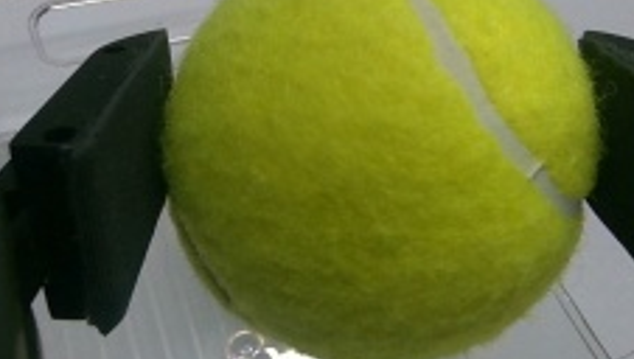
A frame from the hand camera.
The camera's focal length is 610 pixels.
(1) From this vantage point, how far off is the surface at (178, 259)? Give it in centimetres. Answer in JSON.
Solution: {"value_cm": 24.1}
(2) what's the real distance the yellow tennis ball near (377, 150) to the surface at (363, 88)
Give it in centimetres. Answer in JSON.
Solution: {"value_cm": 0.8}
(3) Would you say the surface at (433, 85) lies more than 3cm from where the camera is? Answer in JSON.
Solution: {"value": true}
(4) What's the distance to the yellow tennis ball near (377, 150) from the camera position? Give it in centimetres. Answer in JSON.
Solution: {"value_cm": 7.8}
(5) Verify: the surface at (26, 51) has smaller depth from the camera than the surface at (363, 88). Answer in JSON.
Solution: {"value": false}
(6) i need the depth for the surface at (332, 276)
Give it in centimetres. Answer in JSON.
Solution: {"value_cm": 8.4}
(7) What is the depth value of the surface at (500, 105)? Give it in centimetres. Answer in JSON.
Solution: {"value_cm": 7.9}
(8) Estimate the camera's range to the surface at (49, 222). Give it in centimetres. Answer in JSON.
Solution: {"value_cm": 7.9}
